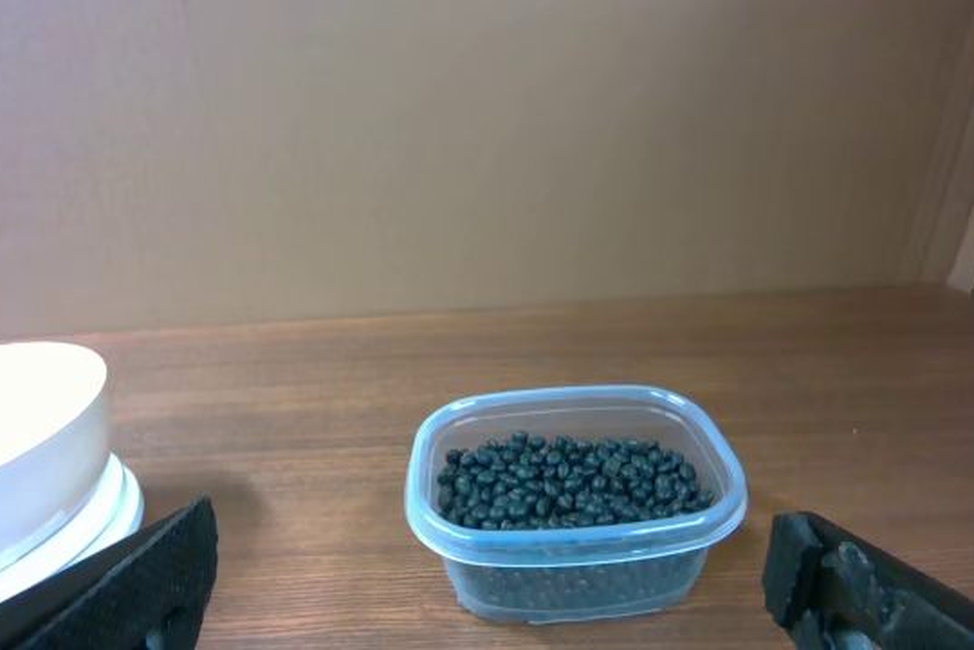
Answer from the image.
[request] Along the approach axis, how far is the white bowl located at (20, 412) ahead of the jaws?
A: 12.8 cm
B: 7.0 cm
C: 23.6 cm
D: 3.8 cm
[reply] C: 23.6 cm
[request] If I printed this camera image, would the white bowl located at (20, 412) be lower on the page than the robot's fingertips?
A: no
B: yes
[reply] A: no
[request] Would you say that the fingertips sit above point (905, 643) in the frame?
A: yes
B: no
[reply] A: yes
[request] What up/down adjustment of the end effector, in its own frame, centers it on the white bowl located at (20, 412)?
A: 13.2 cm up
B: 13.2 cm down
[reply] B: 13.2 cm down
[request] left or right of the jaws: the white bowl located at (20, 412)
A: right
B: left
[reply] B: left
